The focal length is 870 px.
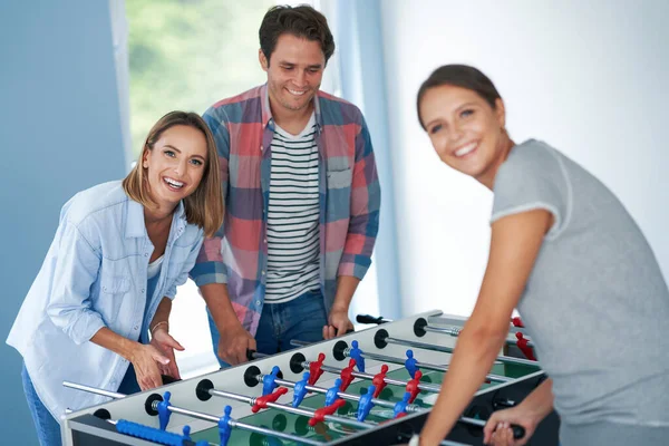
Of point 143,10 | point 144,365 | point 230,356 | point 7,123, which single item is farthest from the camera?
point 143,10

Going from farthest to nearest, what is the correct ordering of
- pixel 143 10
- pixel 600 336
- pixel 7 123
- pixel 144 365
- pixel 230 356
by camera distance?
pixel 143 10
pixel 7 123
pixel 230 356
pixel 144 365
pixel 600 336

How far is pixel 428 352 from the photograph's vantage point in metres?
2.65

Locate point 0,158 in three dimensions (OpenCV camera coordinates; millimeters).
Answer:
(-1292, -248, 3385)

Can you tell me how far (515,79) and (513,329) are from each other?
5.95 feet

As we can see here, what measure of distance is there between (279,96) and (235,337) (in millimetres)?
771

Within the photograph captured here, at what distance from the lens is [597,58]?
12.5ft

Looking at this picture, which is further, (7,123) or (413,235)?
(413,235)

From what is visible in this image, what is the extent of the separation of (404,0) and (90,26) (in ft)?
5.81

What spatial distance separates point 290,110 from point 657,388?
1.70 metres

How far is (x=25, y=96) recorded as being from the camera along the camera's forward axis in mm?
3445

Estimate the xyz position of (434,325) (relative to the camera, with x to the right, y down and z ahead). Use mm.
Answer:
(316, 323, 2773)

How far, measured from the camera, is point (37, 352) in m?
2.40

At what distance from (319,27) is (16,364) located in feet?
5.91

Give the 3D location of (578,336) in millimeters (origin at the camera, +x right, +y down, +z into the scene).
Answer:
(400, 186, 1438)

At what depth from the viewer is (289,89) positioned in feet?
8.99

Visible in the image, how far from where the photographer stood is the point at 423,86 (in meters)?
1.64

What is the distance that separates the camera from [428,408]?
1.92 m

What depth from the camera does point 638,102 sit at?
12.0 ft

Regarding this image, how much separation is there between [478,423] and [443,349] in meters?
0.67

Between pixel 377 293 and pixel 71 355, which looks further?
pixel 377 293

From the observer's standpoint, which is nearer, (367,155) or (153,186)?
(153,186)

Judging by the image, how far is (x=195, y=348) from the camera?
4.48 meters
